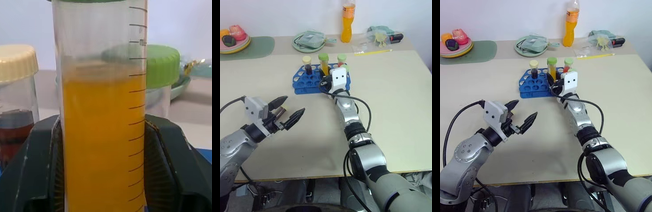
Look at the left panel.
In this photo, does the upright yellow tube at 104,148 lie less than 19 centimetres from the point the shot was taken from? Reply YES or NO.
YES
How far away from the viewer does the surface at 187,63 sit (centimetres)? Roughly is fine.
About 37 centimetres
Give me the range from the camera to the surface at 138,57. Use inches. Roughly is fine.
About 3 inches
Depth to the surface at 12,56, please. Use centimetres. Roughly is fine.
About 14 centimetres
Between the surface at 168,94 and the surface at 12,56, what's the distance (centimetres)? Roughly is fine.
About 7 centimetres
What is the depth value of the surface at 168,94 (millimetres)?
About 132 millimetres
